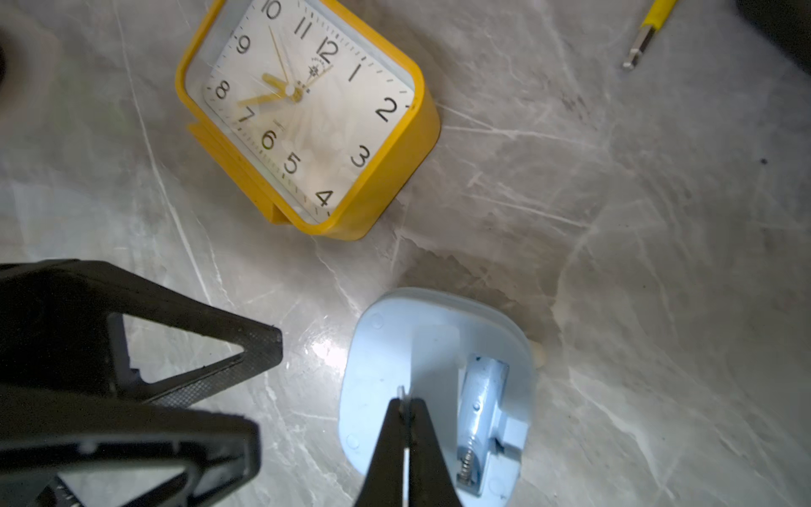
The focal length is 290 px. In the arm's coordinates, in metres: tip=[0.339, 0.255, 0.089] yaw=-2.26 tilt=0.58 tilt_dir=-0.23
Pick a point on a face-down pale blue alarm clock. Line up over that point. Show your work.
Face-down pale blue alarm clock: at (385, 351)
Where the gripper would land: (442, 351)
Error right in the image ≈ -0.022 m
Error up in the image ≈ 0.008 m
Image right, in the arm's axes = (cos(yaw), sin(yaw)) = (cos(-2.26), sin(-2.26)) = (-0.636, -0.772)
Image up, in the arm's axes = (-sin(yaw), cos(yaw)) = (0.772, -0.636)
Move = error right * image right + error up * image up = -0.022 * (-0.636, -0.772) + 0.008 * (0.772, -0.636) = (0.020, 0.012) m
Goal = tip + move = (0.339, 0.255) + (0.020, 0.012) = (0.359, 0.267) m
Length of the move = sqrt(0.020^2 + 0.012^2) = 0.023 m
Lined up before the move (within 0.02 m)? 0.023 >= 0.02, so no
